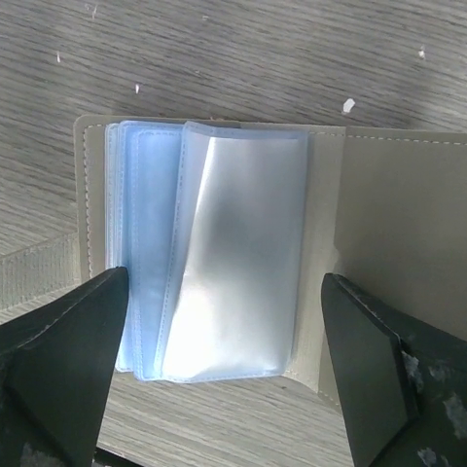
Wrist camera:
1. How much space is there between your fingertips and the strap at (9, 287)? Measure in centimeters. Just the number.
7.0
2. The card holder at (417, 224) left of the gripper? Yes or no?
no
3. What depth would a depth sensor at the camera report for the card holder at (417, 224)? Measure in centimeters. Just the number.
11.6
